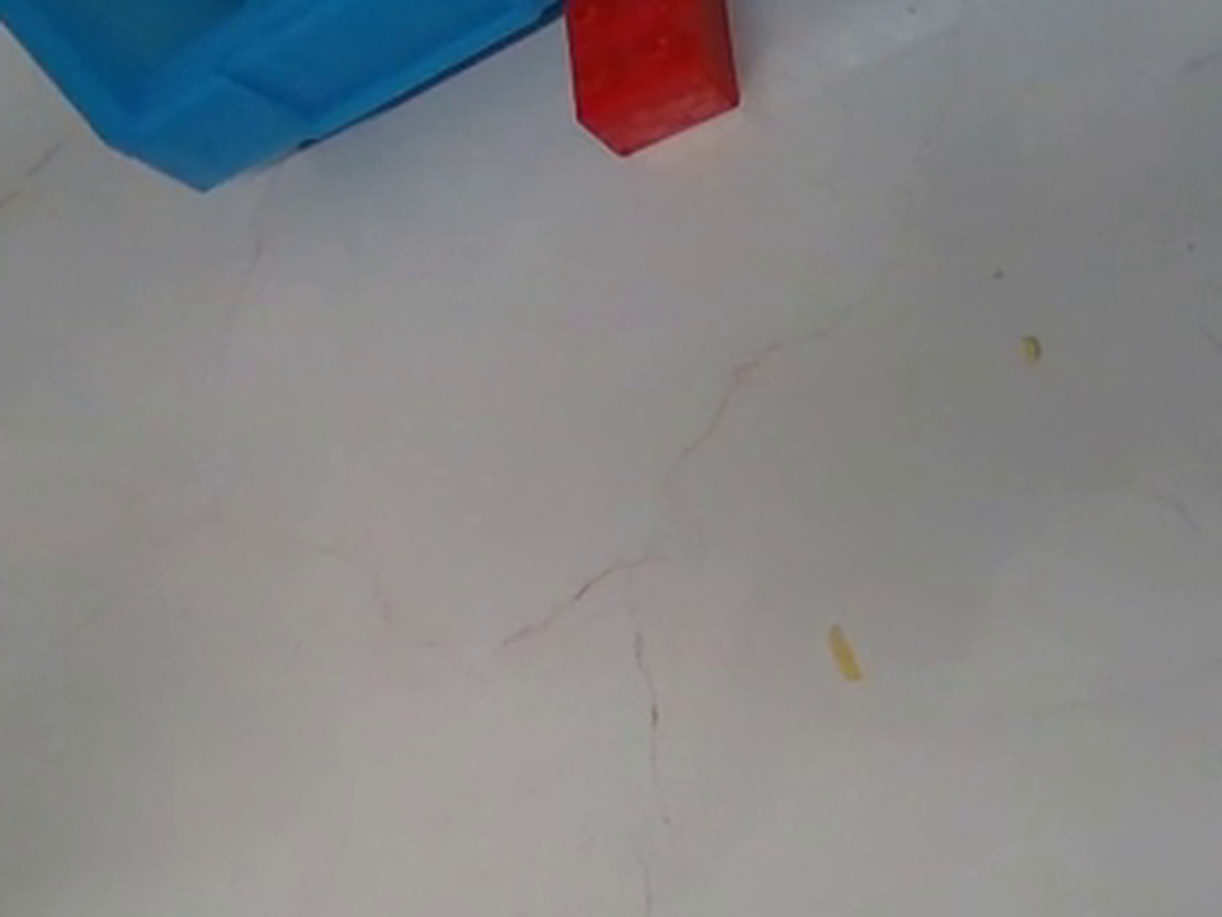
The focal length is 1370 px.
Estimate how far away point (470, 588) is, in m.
0.329
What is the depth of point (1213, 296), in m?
0.243
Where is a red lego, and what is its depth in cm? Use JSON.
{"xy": [650, 32], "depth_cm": 29.2}
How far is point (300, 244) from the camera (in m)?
0.375
